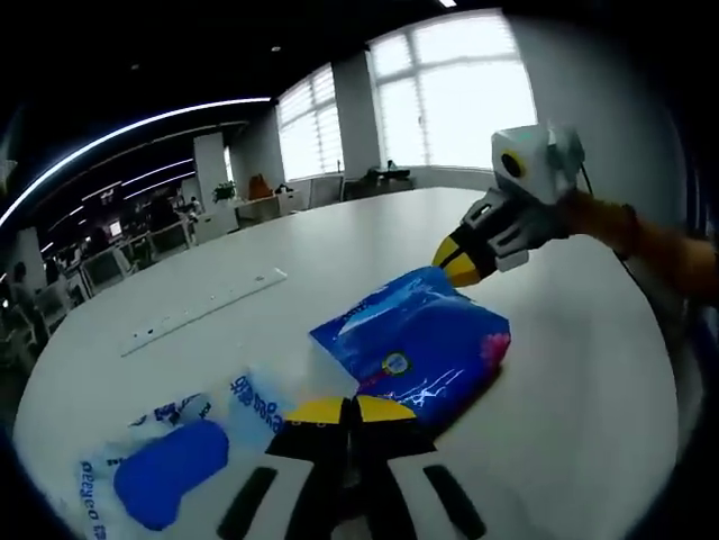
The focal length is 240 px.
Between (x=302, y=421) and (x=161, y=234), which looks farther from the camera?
(x=161, y=234)

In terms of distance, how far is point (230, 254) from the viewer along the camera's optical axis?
0.547 meters

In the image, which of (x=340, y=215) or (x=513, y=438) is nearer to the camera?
(x=513, y=438)

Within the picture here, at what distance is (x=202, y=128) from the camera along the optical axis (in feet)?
11.520

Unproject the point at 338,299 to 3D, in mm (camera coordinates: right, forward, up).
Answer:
(-21, 293, -16)

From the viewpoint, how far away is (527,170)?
0.136 m

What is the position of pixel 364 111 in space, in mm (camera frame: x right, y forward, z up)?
(113, 2422, 2195)

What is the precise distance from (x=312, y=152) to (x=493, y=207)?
3.985 meters

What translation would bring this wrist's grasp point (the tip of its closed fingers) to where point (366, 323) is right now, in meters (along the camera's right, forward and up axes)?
(0.009, 0.016, 0.029)

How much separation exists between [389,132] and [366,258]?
2698mm

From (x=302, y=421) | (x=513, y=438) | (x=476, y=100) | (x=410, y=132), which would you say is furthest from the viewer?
(x=410, y=132)

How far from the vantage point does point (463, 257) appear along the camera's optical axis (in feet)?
0.644

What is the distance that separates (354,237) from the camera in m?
0.528

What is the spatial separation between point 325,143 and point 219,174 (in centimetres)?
301.5

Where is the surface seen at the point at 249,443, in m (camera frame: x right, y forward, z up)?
(-0.064, 0.111, -0.094)

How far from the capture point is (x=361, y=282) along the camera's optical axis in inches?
12.82

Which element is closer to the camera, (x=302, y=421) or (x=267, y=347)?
(x=302, y=421)

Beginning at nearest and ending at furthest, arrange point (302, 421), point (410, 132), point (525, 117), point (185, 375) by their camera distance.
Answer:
point (302, 421) < point (185, 375) < point (525, 117) < point (410, 132)

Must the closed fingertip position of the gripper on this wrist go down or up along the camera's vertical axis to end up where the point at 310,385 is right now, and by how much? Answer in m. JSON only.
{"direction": "down", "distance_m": 0.027}

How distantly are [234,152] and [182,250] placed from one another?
4.538 m

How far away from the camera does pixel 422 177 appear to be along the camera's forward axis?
88.82 inches

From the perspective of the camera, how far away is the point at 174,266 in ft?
1.842

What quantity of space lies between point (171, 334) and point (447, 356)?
0.328 m

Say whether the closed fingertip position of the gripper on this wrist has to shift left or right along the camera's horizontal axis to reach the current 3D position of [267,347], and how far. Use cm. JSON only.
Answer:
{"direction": "left", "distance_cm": 8.5}

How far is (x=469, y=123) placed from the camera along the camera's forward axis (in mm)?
1641

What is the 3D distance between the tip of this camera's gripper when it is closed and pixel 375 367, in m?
0.015

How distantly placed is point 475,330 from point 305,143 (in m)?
4.309
